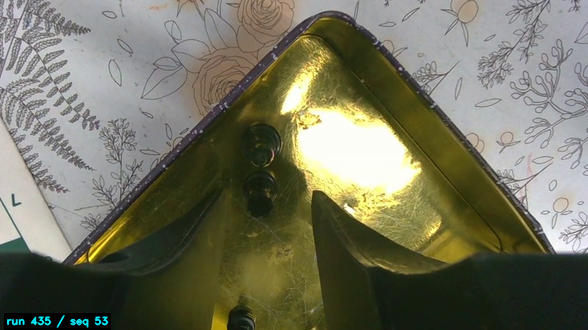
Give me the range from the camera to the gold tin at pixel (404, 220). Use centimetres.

17.2

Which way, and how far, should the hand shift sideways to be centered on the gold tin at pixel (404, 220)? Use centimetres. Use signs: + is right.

7.2

